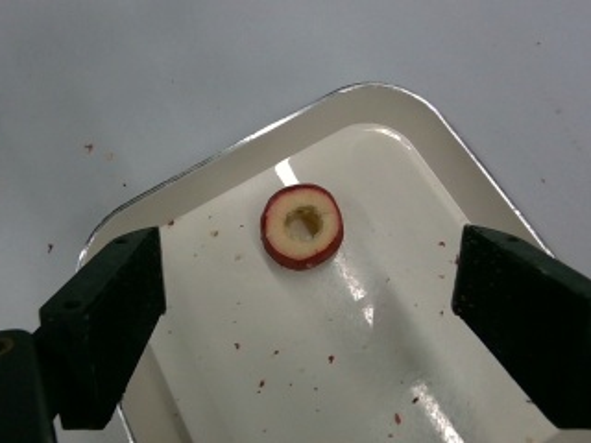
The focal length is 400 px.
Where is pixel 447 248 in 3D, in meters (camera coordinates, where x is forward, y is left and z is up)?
(0.155, -0.058, -0.010)

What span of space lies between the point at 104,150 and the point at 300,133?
88mm

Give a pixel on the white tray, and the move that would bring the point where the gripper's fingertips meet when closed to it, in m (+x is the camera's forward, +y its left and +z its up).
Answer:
[399,119], offset (0.052, -0.040, 0.048)

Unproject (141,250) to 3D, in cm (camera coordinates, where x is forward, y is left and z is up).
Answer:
(8.7, 3.4, -0.6)

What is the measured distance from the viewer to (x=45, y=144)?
176 mm

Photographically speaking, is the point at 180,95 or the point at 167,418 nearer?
the point at 167,418

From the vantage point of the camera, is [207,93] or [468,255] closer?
[468,255]

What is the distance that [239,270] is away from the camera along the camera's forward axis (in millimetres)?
155

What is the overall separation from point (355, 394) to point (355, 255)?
49 mm

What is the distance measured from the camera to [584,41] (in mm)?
182

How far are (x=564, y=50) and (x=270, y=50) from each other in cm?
12.9

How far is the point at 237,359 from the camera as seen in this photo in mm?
146

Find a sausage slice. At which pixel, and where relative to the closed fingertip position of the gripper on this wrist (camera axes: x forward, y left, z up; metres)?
(301,226), offset (0.031, 0.000, 0.005)

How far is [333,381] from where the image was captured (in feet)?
0.468

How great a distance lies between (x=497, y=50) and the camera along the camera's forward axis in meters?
0.183

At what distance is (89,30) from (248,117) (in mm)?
97

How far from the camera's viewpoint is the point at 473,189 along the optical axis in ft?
0.498

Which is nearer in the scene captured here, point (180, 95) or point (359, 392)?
point (359, 392)

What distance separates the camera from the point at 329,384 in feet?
0.467
